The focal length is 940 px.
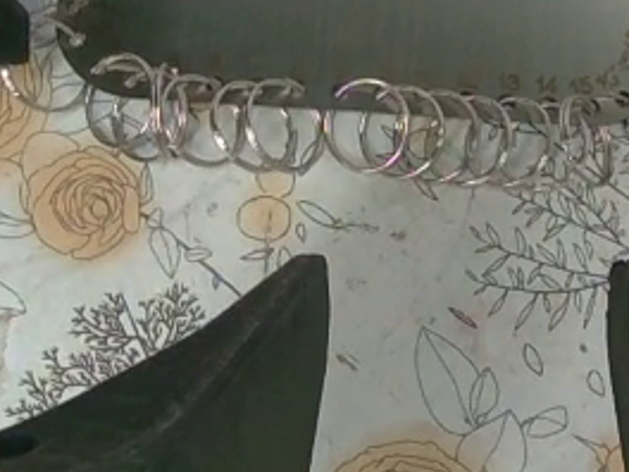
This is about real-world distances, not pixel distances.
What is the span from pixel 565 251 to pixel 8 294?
129 mm

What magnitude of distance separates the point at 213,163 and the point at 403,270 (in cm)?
5.2

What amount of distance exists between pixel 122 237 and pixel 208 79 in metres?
0.042

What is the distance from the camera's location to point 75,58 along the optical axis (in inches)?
9.26

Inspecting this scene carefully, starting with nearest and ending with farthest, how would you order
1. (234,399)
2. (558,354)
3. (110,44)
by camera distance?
(234,399), (558,354), (110,44)

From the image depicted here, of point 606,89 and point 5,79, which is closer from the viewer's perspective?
point 606,89

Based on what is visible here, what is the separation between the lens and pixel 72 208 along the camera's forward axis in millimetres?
231

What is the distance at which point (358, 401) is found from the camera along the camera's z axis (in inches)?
8.49

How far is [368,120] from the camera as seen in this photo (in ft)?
0.742

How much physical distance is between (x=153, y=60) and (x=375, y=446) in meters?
0.105

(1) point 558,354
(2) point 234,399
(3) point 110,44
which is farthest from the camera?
(3) point 110,44

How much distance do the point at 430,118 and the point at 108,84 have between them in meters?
0.077

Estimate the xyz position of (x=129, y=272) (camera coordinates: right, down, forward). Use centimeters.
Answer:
(-4.2, 0.8, 22.7)

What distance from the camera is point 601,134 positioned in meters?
0.218

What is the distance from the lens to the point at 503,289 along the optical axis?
21.6 cm

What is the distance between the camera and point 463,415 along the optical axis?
0.212m

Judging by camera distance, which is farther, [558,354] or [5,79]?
[5,79]

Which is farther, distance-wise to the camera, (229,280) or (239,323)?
(229,280)

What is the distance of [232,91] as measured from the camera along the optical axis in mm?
228

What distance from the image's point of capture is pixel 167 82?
230mm

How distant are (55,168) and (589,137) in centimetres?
12.8

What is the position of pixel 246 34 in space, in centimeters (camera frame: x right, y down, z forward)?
(-1.6, -4.9, 23.0)

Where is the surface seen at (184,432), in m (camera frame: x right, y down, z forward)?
(-0.011, 0.017, 0.084)
